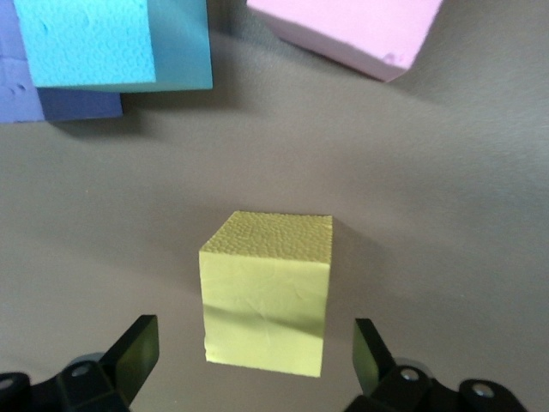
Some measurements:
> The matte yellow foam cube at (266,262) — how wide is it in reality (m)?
0.059 m.
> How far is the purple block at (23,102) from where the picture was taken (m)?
0.148 m.
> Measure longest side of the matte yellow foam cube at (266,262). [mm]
83 mm.
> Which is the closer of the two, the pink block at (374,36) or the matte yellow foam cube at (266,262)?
The pink block.
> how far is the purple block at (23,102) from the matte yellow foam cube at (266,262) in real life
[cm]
13.1 cm.
